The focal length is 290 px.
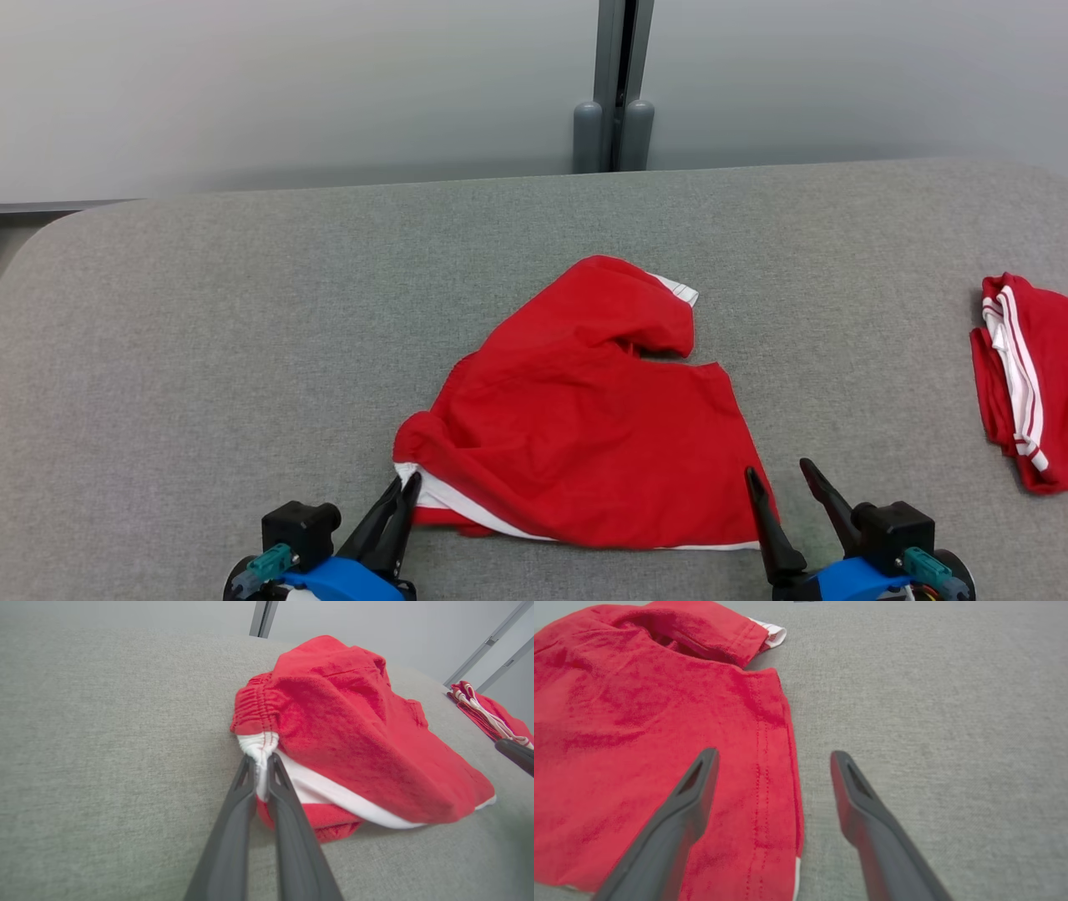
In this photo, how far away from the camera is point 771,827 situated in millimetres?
128

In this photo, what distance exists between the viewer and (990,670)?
20.1 cm

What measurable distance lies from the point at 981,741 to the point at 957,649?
10.0 cm

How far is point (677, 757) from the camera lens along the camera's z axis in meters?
0.158

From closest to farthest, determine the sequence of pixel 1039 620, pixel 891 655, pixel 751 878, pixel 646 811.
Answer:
pixel 751 878, pixel 646 811, pixel 891 655, pixel 1039 620

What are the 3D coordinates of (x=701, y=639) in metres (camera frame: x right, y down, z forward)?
(-0.067, -0.076, 0.186)

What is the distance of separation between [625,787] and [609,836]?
27 mm

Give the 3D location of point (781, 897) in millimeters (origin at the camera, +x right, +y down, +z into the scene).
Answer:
(-7, 57, 111)

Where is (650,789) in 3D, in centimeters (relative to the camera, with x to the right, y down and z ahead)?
(-7.9, 2.1, 14.5)

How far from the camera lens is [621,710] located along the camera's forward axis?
0.173m

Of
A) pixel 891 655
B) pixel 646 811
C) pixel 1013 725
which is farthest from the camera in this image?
pixel 891 655

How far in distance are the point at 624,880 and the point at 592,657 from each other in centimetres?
17.1

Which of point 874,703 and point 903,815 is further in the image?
point 874,703

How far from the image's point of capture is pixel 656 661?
176 mm

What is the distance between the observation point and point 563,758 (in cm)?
15.6

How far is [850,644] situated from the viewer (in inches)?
9.41

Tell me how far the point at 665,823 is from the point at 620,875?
0.054 ft

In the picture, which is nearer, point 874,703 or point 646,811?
point 646,811

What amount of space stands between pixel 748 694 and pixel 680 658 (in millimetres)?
52

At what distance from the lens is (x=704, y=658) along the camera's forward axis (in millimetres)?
195

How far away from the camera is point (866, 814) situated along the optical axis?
8.1 centimetres

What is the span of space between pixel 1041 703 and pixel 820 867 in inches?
6.54

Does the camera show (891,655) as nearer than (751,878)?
No
